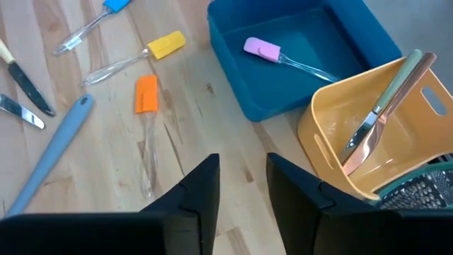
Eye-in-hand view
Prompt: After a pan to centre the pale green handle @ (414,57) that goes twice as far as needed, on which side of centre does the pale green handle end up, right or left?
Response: left

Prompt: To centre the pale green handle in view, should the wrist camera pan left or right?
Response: right

